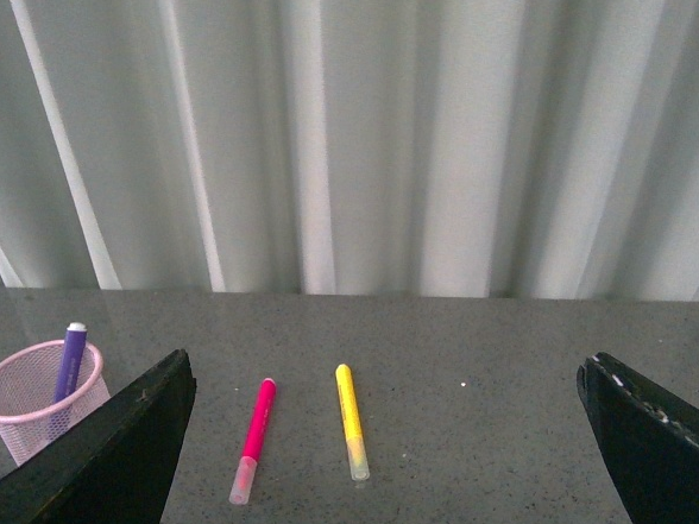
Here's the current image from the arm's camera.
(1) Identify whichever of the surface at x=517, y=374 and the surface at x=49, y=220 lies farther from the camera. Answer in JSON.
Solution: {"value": "surface at x=49, y=220"}
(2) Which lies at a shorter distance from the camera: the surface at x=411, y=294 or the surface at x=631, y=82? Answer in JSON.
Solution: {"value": "surface at x=631, y=82"}
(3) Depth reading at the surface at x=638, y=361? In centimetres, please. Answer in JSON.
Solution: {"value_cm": 53.2}
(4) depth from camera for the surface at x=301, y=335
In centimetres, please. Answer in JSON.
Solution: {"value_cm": 57.4}
